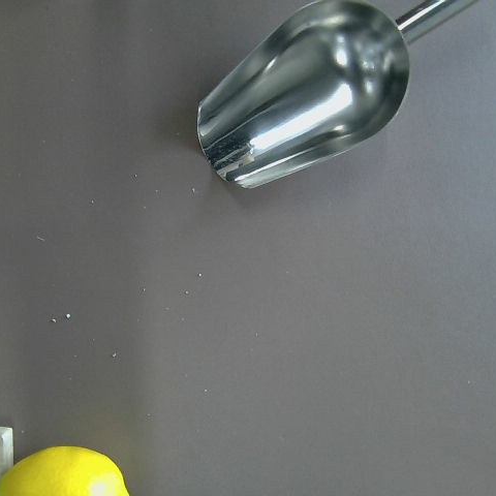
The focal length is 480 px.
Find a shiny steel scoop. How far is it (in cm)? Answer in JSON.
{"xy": [304, 94], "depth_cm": 32.3}
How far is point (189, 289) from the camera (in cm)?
35.6
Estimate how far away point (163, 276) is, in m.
0.355
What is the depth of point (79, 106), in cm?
35.1
